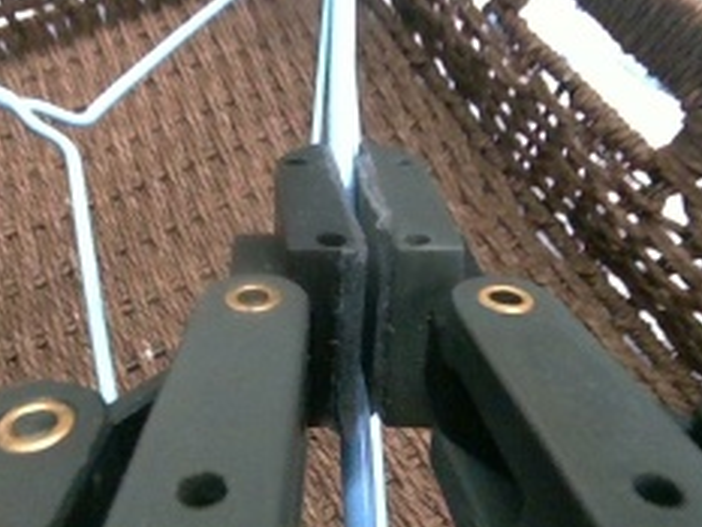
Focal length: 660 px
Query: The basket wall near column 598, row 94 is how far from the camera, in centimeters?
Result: 24.4cm
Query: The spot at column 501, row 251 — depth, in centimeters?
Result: 27.7cm
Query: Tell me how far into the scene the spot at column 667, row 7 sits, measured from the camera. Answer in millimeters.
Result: 207mm
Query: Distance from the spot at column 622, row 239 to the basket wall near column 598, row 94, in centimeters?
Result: 5.4cm
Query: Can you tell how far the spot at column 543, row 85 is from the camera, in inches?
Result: 10.2in
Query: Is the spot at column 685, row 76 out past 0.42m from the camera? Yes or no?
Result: no
